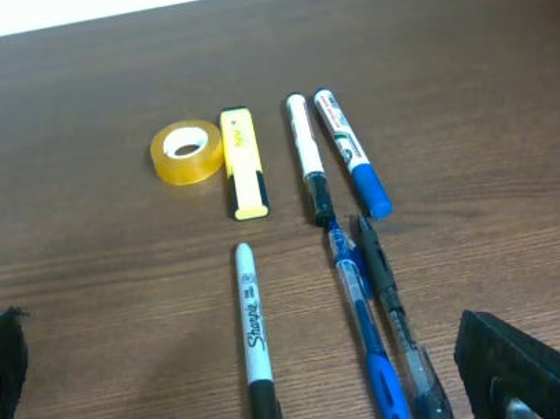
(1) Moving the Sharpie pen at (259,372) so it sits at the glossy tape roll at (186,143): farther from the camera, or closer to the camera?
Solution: farther
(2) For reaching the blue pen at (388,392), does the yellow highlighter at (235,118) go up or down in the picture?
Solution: down
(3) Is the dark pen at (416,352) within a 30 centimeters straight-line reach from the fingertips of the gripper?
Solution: yes
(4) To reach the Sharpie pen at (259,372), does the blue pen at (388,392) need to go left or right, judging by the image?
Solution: left
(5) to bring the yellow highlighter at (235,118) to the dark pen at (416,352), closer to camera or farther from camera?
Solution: closer
